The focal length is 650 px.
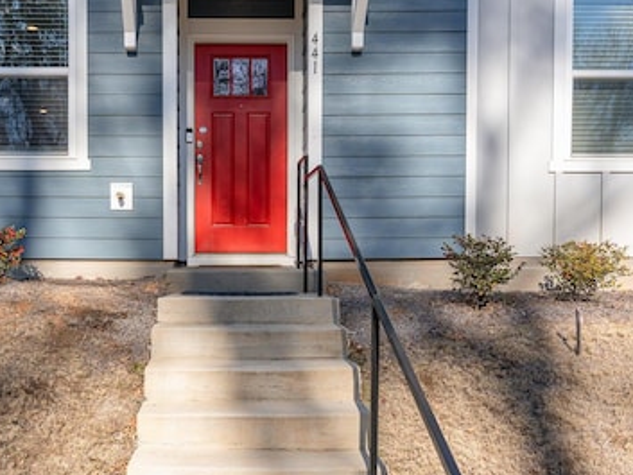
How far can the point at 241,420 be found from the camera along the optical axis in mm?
3277

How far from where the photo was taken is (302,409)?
11.2ft

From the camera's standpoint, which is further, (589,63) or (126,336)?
(589,63)

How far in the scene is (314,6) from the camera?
519cm

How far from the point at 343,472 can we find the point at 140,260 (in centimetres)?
279

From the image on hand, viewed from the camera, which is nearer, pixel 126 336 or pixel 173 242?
pixel 126 336

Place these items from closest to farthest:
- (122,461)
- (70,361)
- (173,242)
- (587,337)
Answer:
(122,461)
(70,361)
(587,337)
(173,242)

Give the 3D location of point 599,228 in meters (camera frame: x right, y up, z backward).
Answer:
(2.27, 0.09, -5.59)

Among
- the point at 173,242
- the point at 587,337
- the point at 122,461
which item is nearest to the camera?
the point at 122,461

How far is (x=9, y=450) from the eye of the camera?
2891mm

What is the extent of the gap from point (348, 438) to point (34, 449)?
148 cm

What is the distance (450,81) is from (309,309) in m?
2.45

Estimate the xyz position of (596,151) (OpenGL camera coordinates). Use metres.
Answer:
(2.27, 0.72, -5.59)

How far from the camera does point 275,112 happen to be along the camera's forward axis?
5.49 meters

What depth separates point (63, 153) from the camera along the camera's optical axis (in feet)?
16.7

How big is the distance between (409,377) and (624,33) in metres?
4.31

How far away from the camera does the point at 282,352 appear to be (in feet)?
12.5

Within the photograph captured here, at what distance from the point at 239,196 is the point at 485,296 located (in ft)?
6.90

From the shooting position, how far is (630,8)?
547 cm

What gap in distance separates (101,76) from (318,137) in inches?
72.6

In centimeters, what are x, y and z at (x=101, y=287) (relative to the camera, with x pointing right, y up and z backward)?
(-164, -38, -482)

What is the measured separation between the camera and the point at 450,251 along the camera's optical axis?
5.25 m

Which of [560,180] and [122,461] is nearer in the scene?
[122,461]
